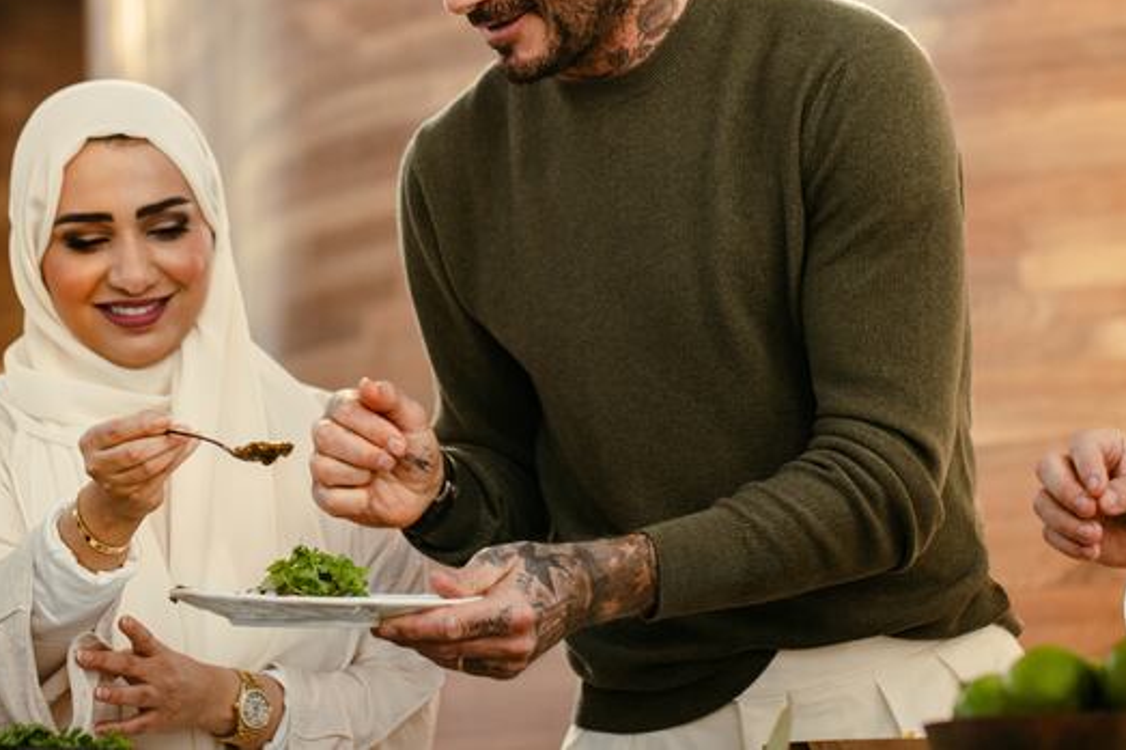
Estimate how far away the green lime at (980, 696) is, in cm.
165.9
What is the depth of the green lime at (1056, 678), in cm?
164.1
